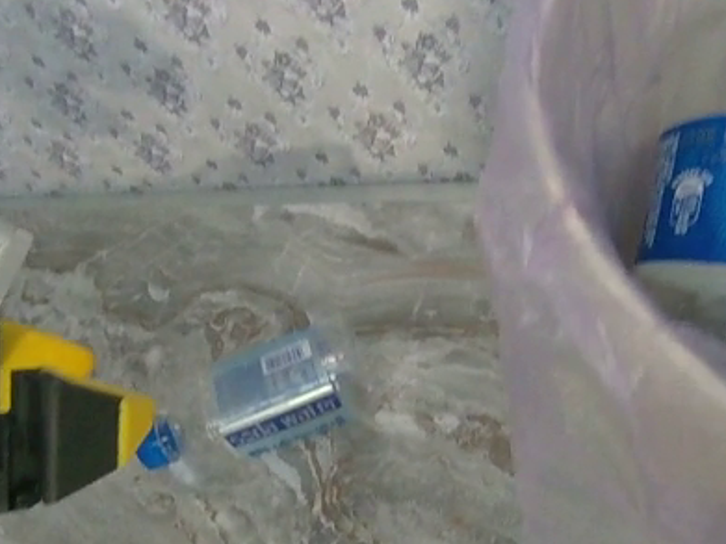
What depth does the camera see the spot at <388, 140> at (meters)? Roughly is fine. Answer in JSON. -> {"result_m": 0.60}
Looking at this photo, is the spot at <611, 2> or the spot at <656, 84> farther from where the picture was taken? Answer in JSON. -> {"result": "spot at <656, 84>"}
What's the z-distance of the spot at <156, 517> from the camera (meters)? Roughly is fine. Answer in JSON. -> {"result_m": 0.47}
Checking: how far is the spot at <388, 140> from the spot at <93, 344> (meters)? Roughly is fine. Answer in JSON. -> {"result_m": 0.30}
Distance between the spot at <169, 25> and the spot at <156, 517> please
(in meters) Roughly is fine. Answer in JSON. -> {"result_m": 0.37}
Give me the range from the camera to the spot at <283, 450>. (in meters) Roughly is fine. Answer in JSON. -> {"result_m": 0.48}
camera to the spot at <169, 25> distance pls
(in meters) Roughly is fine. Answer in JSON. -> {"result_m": 0.57}
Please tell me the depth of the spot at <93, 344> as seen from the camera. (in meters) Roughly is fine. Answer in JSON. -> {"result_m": 0.60}
